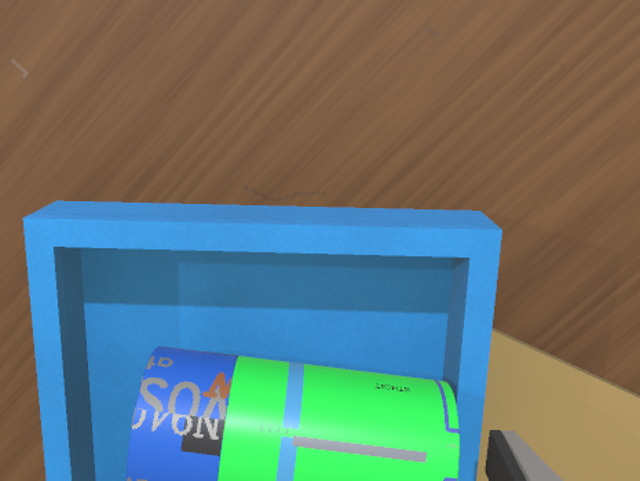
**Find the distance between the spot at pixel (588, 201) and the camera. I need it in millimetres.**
151 mm.

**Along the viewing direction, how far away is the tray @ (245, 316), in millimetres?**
151 mm.

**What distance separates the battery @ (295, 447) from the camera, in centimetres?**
12.4 cm.

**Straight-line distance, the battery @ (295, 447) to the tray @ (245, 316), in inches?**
1.4 in.

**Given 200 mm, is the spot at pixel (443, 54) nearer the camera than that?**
Yes.

